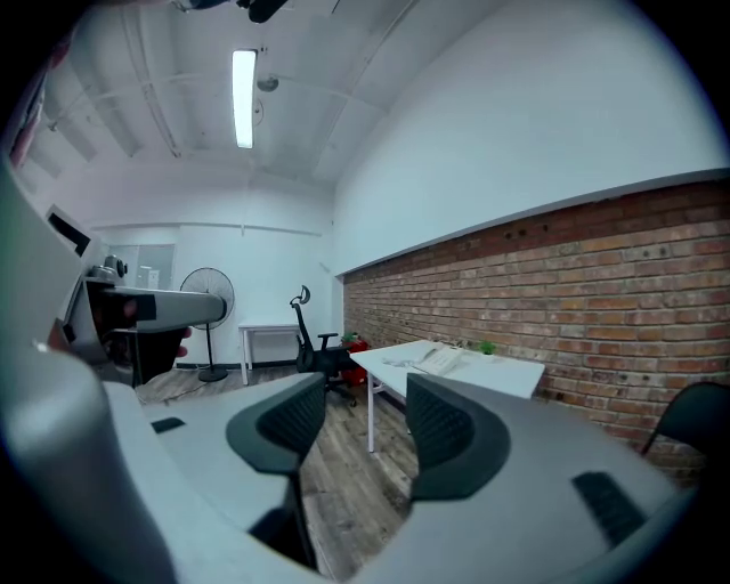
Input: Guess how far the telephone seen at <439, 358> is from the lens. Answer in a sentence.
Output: The camera is 0.68 m from the telephone seen at <439, 358>.
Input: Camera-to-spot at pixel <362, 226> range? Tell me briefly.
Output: About 1.82 m.
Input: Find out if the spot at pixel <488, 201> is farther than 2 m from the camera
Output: no
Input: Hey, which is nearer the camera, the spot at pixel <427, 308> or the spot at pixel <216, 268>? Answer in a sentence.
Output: That would be the spot at pixel <427, 308>.
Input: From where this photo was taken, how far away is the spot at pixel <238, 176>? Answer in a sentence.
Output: The depth is 2.06 m.
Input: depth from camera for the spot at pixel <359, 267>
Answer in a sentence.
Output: Its depth is about 1.97 m.
